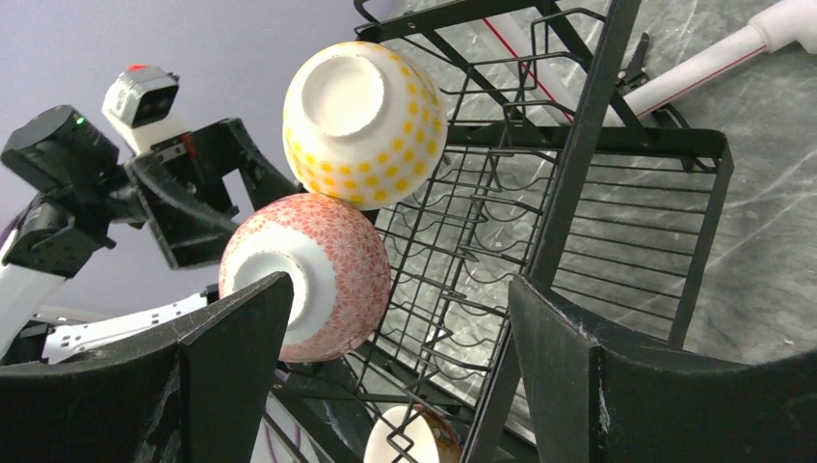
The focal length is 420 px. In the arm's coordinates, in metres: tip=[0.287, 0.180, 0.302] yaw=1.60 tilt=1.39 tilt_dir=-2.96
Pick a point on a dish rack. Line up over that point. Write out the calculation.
Dish rack: at (571, 204)
Going straight down, the gripper lands at: (643, 369)
Gap right in the picture: about 0.046 m (as if seen from straight overhead; perspective puts the point's pixel left of the landing spot)
Gap up in the picture: about 0.038 m
Picture right, in the arm's axes = (cos(yaw), sin(yaw)) = (cos(1.60), sin(1.60)) = (-0.029, 1.000)
Picture up, in the arm's axes = (-sin(yaw), cos(yaw)) = (-1.000, -0.029)
Move = gap right * picture right + gap up * picture up = 0.046 * (-0.029, 1.000) + 0.038 * (-1.000, -0.029) = (-0.039, 0.045) m
Target = tip + move = (0.287, 0.180) + (-0.039, 0.045) = (0.248, 0.225) m
Length of the move = sqrt((-0.039)^2 + 0.045^2) = 0.060 m
Lined up before the move (within 0.02 m)? 0.060 >= 0.02, so no
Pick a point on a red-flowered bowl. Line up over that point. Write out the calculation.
Red-flowered bowl: at (307, 238)
Going straight down, the gripper lands at: (643, 369)
Gap right in the picture: about -0.096 m
Gap up in the picture: about 0.055 m
Picture right, in the arm's axes = (cos(yaw), sin(yaw)) = (cos(1.60), sin(1.60)) = (-0.029, 1.000)
Picture up, in the arm's axes = (-sin(yaw), cos(yaw)) = (-1.000, -0.029)
Move = gap right * picture right + gap up * picture up = -0.096 * (-0.029, 1.000) + 0.055 * (-1.000, -0.029) = (-0.052, -0.098) m
Target = tip + move = (0.287, 0.180) + (-0.052, -0.098) = (0.235, 0.082) m
Length of the move = sqrt((-0.052)^2 + (-0.098)^2) = 0.111 m
Lined up before the move (within 0.02 m)? 0.111 >= 0.02, so no
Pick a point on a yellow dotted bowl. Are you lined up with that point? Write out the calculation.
Yellow dotted bowl: at (364, 108)
Going straight down, the gripper lands at: (643, 369)
Gap right in the picture: about -0.047 m
Gap up in the picture: about 0.122 m
Picture right, in the arm's axes = (cos(yaw), sin(yaw)) = (cos(1.60), sin(1.60)) = (-0.029, 1.000)
Picture up, in the arm's axes = (-sin(yaw), cos(yaw)) = (-1.000, -0.029)
Move = gap right * picture right + gap up * picture up = -0.047 * (-0.029, 1.000) + 0.122 * (-1.000, -0.029) = (-0.121, -0.051) m
Target = tip + move = (0.287, 0.180) + (-0.121, -0.051) = (0.166, 0.129) m
Length of the move = sqrt((-0.121)^2 + (-0.051)^2) = 0.131 m
Lined up (within 0.02 m)? 0.131 >= 0.02, so no
